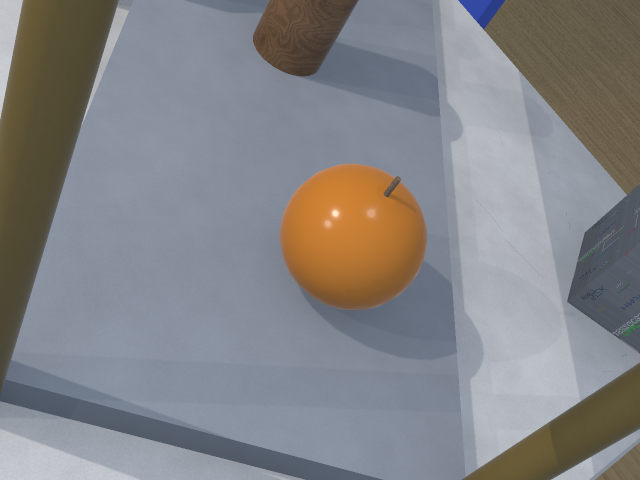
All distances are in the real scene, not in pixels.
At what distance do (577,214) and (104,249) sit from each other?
325 mm

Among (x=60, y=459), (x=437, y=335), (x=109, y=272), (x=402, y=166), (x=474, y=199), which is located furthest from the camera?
(x=474, y=199)

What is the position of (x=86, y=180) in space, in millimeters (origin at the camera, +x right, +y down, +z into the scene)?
(-99, -25, 322)

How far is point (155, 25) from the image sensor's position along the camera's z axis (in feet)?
1.32

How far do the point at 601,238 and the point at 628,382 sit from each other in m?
0.24

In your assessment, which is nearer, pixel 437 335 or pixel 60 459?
pixel 60 459

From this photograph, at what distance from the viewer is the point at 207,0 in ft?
1.43

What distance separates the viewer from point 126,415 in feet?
0.89

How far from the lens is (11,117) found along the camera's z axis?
16.1cm

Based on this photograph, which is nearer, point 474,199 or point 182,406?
point 182,406

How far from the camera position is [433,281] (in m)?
0.38

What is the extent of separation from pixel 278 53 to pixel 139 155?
0.12 meters

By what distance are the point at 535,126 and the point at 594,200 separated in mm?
69

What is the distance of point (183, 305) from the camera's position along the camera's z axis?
306 mm

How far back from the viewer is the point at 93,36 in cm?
14.6

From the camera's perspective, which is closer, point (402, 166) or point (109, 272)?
point (109, 272)

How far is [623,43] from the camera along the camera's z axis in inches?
126.56

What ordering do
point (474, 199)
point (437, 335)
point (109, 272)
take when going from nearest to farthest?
point (109, 272)
point (437, 335)
point (474, 199)

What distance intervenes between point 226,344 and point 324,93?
184 mm

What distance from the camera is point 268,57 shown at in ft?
1.39

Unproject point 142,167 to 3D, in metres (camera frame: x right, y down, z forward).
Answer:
(-0.079, -0.032, 0.340)

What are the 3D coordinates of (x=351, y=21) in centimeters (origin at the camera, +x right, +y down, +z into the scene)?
(2.0, -14.1, 49.2)

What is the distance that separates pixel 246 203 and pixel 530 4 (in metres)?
2.97
